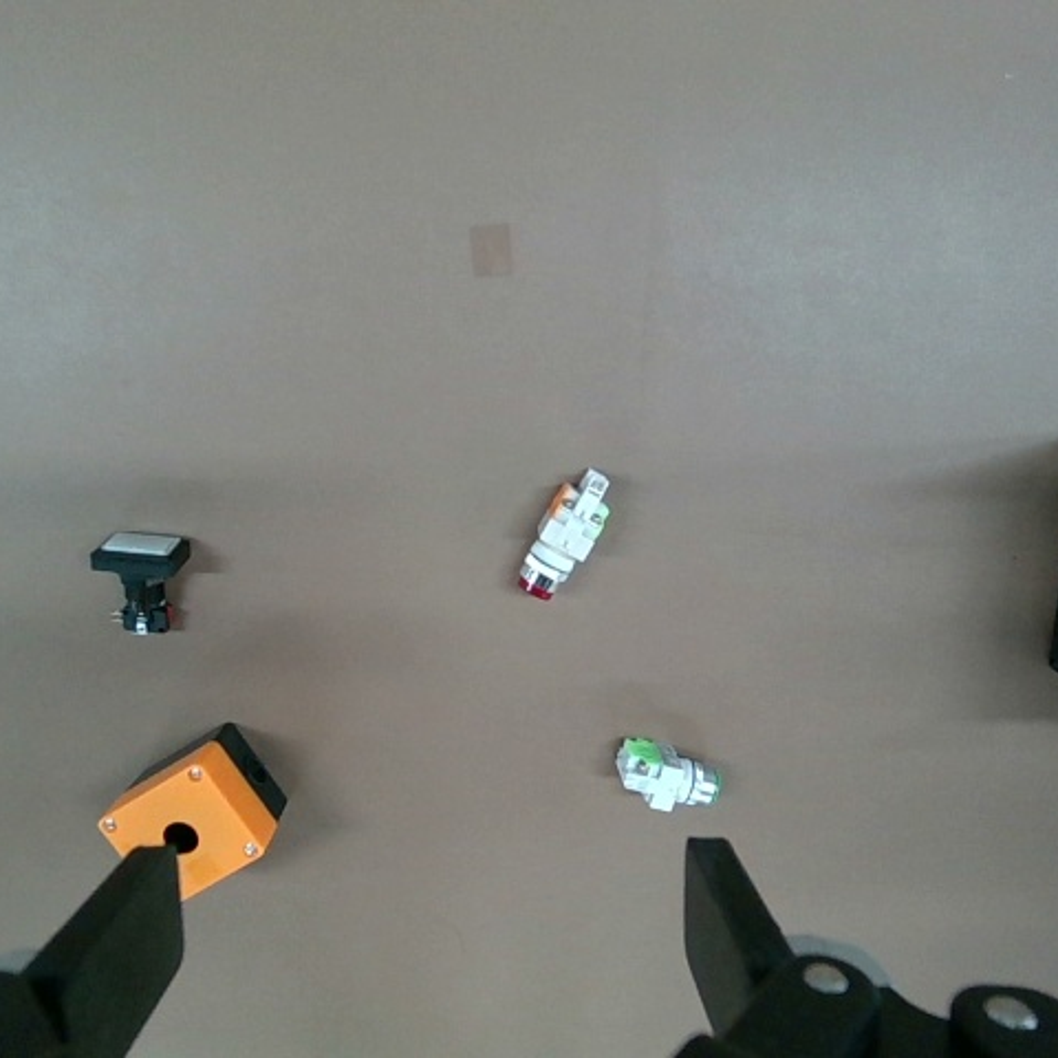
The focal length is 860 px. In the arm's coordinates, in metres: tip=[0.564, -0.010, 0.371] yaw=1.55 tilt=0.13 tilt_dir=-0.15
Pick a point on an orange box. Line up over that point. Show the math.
Orange box: pixel (212, 803)
Where the gripper would land: (484, 509)
Offset right in the image ~ -0.165 m
Offset up in the image ~ -0.163 m
Image right, in the arm's axes = (cos(yaw), sin(yaw)) = (cos(1.55), sin(1.55)) = (0.021, 1.000)
Image up, in the arm's axes = (-sin(yaw), cos(yaw)) = (-1.000, 0.021)
Move = offset right * image right + offset up * image up = -0.165 * (0.021, 1.000) + (-0.163) * (-1.000, 0.021) = (0.160, -0.168) m
New position = tip + move = (0.564, -0.010) + (0.160, -0.168) = (0.724, -0.178) m
Length of the move = sqrt(0.160**2 + (-0.168)**2) = 0.232 m
Lined up before the move (within 0.02 m)? 0.232 >= 0.02, so no
